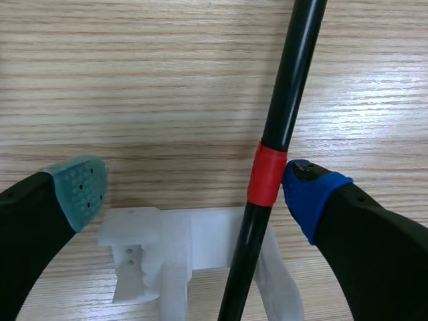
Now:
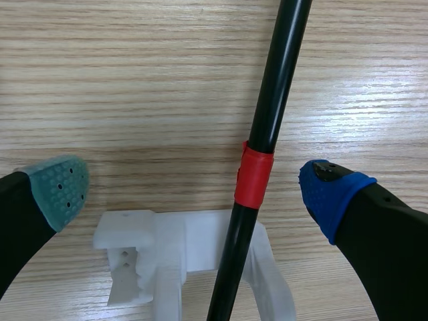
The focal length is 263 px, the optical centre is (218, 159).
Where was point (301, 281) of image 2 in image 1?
[306, 279]
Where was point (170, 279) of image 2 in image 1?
[176, 277]
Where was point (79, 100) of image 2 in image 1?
[84, 95]
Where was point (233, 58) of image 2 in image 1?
[240, 53]
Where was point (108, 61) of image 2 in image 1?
[113, 55]
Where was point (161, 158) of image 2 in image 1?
[166, 155]
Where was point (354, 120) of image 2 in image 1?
[363, 116]
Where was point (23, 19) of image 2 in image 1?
[27, 12]
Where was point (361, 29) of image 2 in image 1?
[371, 24]
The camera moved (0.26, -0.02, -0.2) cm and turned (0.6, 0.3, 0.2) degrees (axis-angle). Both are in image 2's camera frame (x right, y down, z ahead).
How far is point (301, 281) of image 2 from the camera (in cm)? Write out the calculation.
In image 1: (306, 279)
Lens distortion: small
With the camera's turn undone = (306, 279) rotated by (-0.6, -0.3, -0.2) degrees = (305, 282)
Disparity in x = 305 - 301 = 4 px, too small to triangulate
Depth ≈ 19.2 cm
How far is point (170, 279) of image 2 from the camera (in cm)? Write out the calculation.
In image 1: (176, 277)
Lens distortion: small
With the camera's turn undone = (176, 277) rotated by (-0.6, -0.3, -0.2) degrees = (175, 281)
Disparity in x = 175 - 170 = 5 px, too small to triangulate
Depth ≈ 12.0 cm
